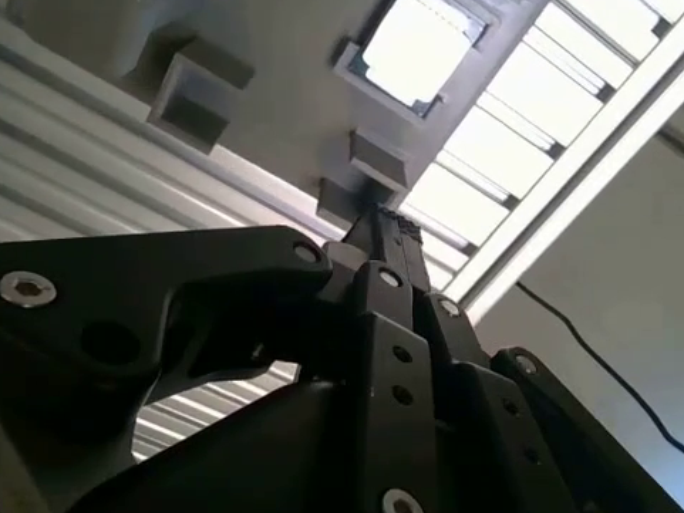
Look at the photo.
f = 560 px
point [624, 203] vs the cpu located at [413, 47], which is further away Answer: point [624, 203]
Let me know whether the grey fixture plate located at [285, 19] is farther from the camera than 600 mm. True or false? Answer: false
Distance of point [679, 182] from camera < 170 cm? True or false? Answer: true
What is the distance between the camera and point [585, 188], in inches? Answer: roughly 12.9 in
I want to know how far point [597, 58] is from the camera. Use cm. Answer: roughly 29.2 cm
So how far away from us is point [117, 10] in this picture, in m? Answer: roughly 0.152 m
